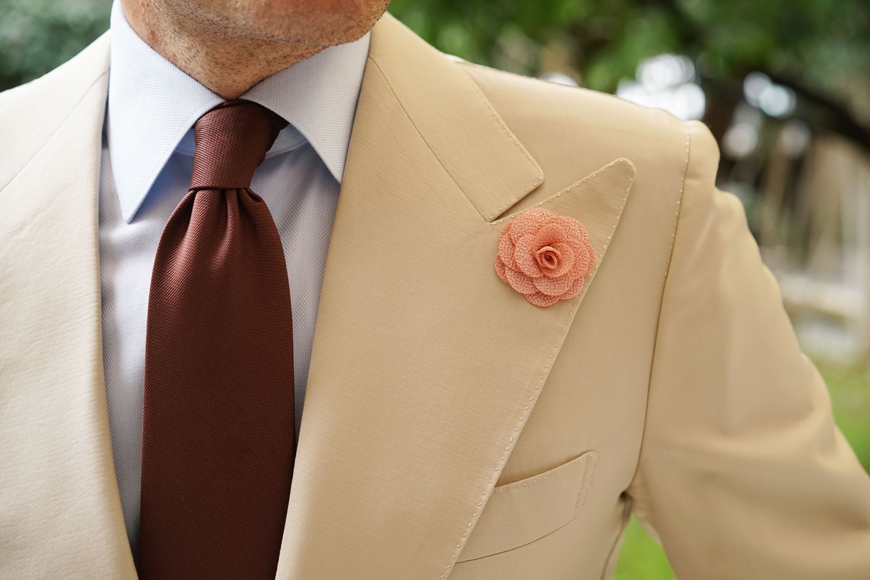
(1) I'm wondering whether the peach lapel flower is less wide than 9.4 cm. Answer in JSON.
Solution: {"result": true}
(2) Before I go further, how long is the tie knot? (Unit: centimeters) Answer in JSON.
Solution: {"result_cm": 5.3}
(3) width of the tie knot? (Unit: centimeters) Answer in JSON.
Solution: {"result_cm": 3.8}
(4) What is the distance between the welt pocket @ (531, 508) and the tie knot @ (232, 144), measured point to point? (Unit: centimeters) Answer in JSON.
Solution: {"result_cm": 23.2}
